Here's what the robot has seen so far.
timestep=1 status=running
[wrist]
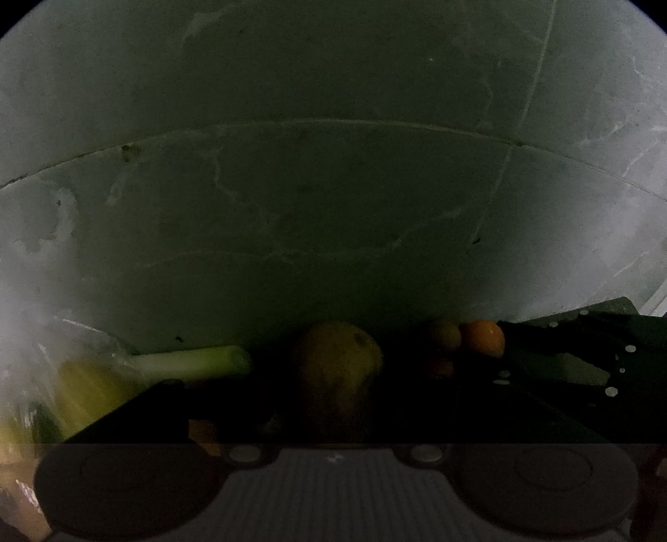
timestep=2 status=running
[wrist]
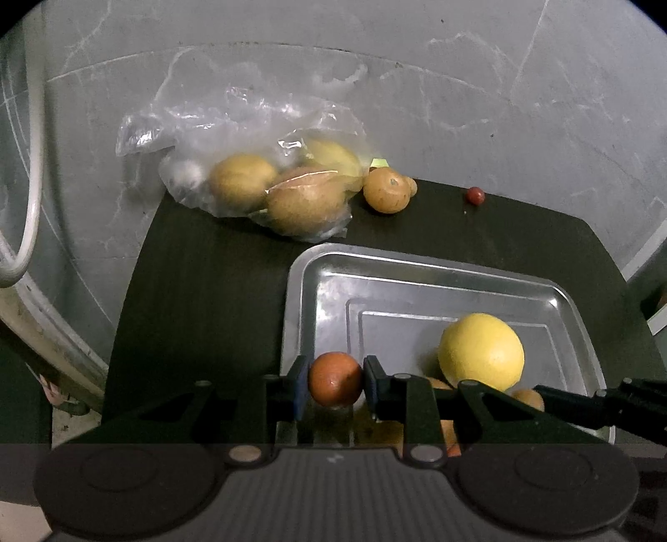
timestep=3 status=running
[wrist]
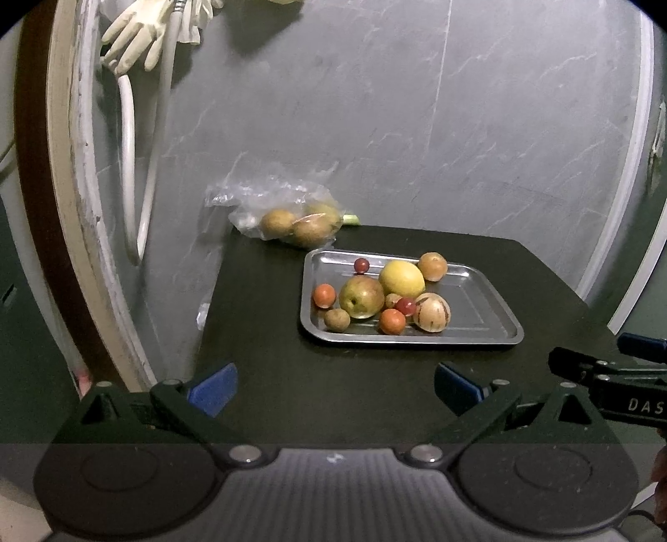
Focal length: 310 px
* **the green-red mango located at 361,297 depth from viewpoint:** 34.9 cm
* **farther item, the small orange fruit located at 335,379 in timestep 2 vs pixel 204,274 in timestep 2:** pixel 204,274 in timestep 2
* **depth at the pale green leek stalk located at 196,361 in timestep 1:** 15.4 cm
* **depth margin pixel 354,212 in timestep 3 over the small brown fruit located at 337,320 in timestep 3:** 27.2 cm
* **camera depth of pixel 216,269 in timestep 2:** 23.0 cm
